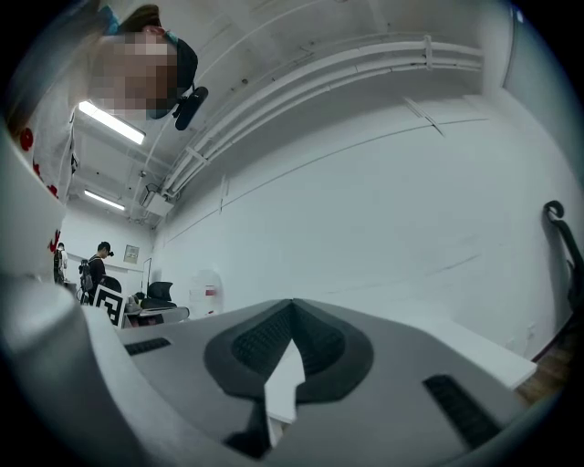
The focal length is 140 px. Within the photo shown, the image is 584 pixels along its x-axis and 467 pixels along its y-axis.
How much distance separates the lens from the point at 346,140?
1.05m

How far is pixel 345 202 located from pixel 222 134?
1.57 meters

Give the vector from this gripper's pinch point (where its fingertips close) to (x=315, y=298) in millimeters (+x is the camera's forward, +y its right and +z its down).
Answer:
(699, 147, 371)

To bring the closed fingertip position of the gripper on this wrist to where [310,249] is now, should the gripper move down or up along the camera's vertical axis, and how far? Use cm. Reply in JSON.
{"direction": "down", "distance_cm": 7.1}

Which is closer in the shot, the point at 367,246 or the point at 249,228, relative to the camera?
the point at 367,246

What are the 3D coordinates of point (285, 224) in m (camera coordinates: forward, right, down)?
(1.074, -0.060, -0.049)

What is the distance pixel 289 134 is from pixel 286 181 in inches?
30.83

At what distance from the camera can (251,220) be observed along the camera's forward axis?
49.69 inches

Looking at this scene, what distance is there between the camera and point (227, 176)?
1.79 m

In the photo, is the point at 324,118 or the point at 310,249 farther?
the point at 324,118

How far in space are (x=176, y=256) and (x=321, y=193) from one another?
242.8 cm

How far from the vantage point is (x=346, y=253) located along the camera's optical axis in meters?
0.81

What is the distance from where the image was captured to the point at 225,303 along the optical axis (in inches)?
43.74

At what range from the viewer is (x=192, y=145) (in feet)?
4.51

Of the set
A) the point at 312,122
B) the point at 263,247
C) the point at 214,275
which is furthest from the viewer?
the point at 312,122

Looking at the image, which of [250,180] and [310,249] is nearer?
[310,249]

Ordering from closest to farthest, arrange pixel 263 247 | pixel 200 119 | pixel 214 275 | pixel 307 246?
pixel 307 246
pixel 263 247
pixel 214 275
pixel 200 119

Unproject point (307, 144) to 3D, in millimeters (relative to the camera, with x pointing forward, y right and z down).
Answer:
(1293, 148, -902)

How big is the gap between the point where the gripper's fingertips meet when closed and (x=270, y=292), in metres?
0.95

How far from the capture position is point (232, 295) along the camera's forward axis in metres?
1.10

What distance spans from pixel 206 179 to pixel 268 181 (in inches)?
62.57

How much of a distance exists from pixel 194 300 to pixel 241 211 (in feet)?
3.17

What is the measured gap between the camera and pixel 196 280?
1.04 metres

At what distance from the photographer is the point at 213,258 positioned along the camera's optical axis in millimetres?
1371

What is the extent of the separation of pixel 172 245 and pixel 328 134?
10.053ft

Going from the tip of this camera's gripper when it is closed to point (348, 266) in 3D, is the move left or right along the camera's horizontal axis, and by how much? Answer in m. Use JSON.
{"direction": "right", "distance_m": 0.339}

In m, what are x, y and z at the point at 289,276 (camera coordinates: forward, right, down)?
(0.926, -0.021, 0.317)
